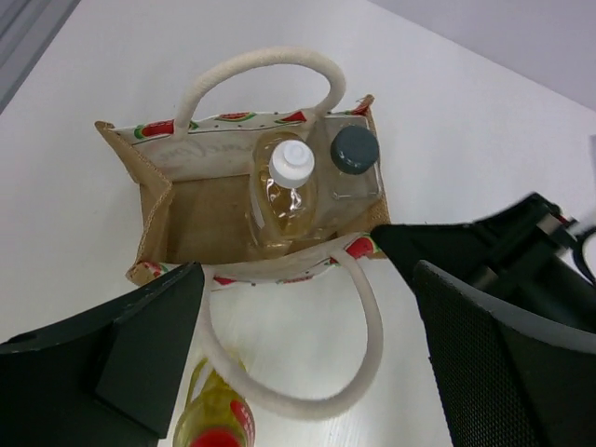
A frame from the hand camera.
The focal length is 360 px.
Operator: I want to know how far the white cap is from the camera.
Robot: 0.254m
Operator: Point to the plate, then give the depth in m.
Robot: I'd need a view that shows the plate, and this one doesn't.
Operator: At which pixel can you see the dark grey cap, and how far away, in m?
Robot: <354, 150>, 0.265m
